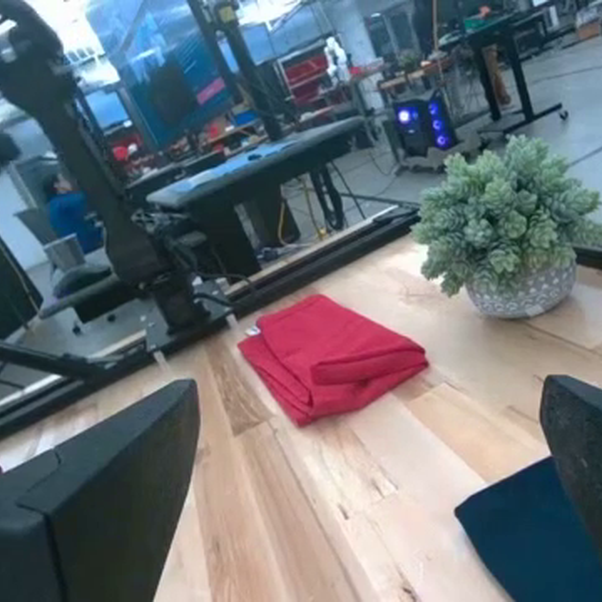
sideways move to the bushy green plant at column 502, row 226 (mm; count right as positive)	125
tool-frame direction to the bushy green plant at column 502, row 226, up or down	down
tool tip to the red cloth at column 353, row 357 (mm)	361
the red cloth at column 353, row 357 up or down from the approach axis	down
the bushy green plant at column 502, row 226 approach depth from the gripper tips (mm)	300
